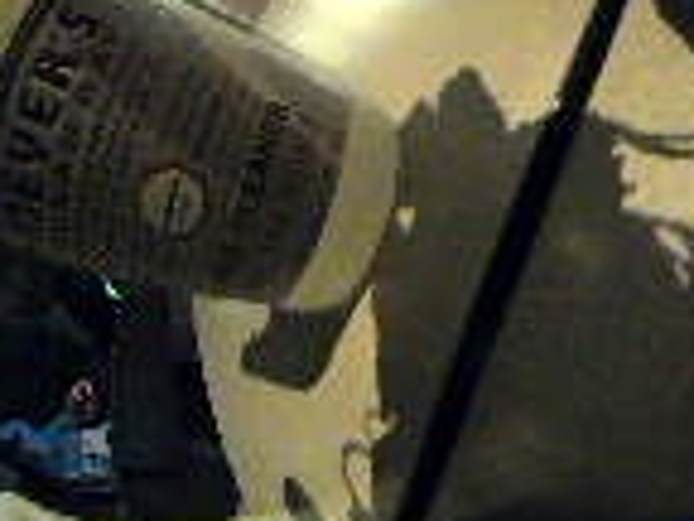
Distance, the point at (x=339, y=291) to the point at (x=248, y=325)?
[A] 30 cm
[B] 15 cm
Answer: B
Distance, the point at (x=281, y=287) to the point at (x=681, y=21)?
[A] 13 cm
[B] 25 cm
Answer: A
Distance, the point at (x=595, y=123) to the point at (x=436, y=31)?
[A] 5 cm
[B] 9 cm
Answer: B
Depth of the point at (x=681, y=21) from the viewer?
[A] 2 cm
[B] 3 cm
[C] 4 cm
Answer: C
Determine the additional camera distance of the point at (x=248, y=325) over the point at (x=262, y=243).
[A] 23 cm
[B] 33 cm
[C] 11 cm
[D] 16 cm
Answer: D
Tell me if the point at (x=339, y=291) is beyond 8 cm from the camera.
[A] Yes
[B] No
Answer: A
How far does the point at (x=281, y=287) lie from the point of view of this shot?
[A] 11 cm
[B] 7 cm
Answer: A
